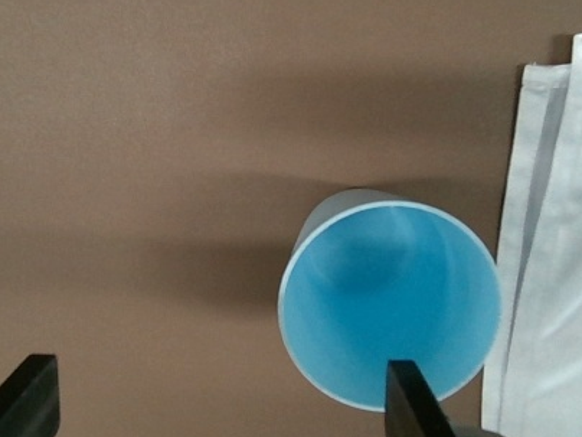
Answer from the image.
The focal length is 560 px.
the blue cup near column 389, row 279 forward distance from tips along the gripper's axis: 4 inches
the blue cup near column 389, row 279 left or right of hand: right
